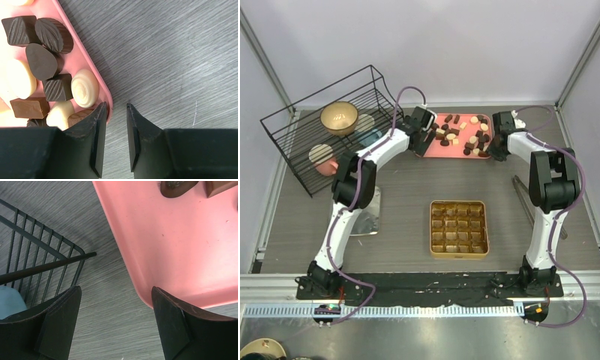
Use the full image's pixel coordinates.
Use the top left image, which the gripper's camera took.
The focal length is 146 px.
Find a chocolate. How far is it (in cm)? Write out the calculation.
Location: (44, 61)
Edge pixels: (35, 43), (48, 78)
Apparent span = √((48 - 35)² + (78 - 43)²) = 37 px
Actual span ≈ 3.2 cm
Distance from the camera = focal length · actual span / apparent span = 146 · 3.2 / 37 = 12.6 cm
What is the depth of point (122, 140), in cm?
16.7
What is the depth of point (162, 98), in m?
0.143
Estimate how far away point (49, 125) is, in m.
0.154
